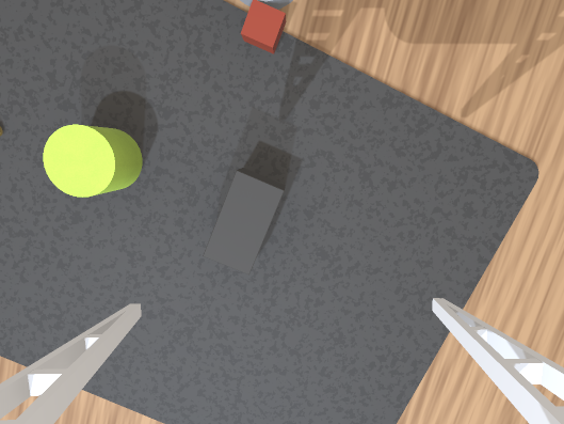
what's the in-plane offset to the cylinder at pixel (91, 159) from the tool tip's line
[centimetres] Format: JSON Use signs: + is right and down. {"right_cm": -10.7, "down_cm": -4.7}
I need to point straight at the cube at pixel (263, 26). How much left/right, how much up/down? [centimetres] Format: JSON Positive means right and down. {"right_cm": -1.2, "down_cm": -12.1}
how far is the surface at (521, 268) away from the gripper tips
[centimetres] Format: JSON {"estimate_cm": 22.9}
You're trying to reach the surface at (17, 99). Move left or right? Format: JSON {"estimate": "left"}
how far to strafe and how far to raise or lower to aim at the surface at (176, 331)
[centimetres] Format: JSON Positive means right and down. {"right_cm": -7.8, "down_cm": 7.3}
